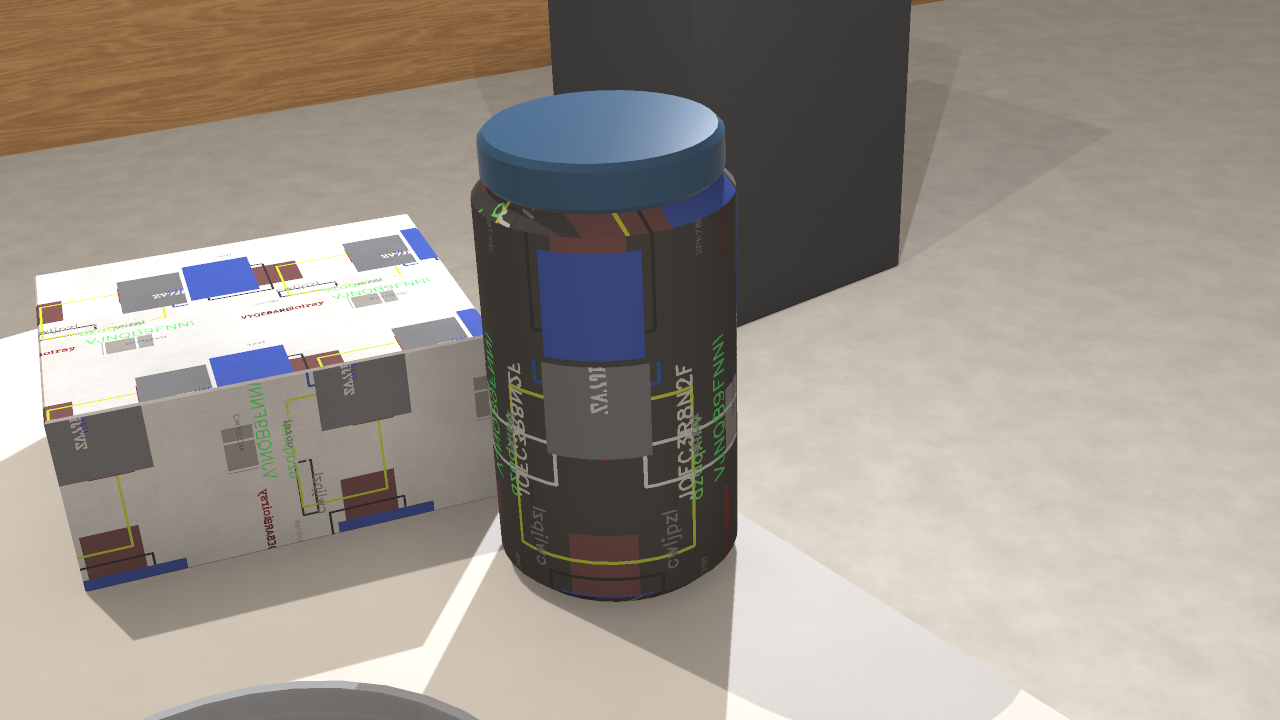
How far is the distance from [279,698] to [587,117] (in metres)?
0.190

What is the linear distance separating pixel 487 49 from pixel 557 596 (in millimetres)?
3023

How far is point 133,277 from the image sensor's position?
56.1 cm

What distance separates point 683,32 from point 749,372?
470 mm

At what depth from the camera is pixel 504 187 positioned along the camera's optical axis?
421mm

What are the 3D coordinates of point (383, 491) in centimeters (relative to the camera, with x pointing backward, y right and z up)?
(-51.6, -9.0, -4.6)

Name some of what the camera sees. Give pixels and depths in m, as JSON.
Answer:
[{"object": "box", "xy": [259, 396], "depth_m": 0.484}]

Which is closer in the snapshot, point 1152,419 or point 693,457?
point 693,457

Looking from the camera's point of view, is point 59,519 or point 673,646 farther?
point 59,519

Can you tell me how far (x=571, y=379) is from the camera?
1.422 feet

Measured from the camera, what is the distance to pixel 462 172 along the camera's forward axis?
9.235 feet

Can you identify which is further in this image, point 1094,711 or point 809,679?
point 1094,711

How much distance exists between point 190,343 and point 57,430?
60 mm

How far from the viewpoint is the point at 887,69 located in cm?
217.0

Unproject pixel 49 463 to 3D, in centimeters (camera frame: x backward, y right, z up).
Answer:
(-56.8, -22.8, -4.0)

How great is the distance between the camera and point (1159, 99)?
3.074m

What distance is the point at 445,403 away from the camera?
51.1 cm

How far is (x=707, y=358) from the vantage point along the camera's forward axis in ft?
1.456
